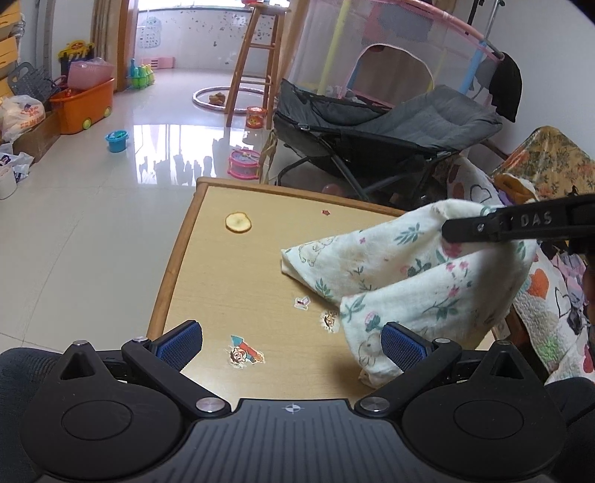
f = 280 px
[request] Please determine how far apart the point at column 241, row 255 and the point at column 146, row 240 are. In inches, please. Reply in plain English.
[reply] Best guess: 29 in.
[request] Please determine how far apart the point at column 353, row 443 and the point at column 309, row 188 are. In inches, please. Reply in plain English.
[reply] Best guess: 52 in.
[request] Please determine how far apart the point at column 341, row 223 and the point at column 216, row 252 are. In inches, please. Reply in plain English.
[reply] Best guess: 8 in.
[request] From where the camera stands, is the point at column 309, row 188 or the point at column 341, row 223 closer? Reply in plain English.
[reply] Going with the point at column 341, row 223.
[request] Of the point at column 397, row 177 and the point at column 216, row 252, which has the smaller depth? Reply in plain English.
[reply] The point at column 216, row 252 sits closer.
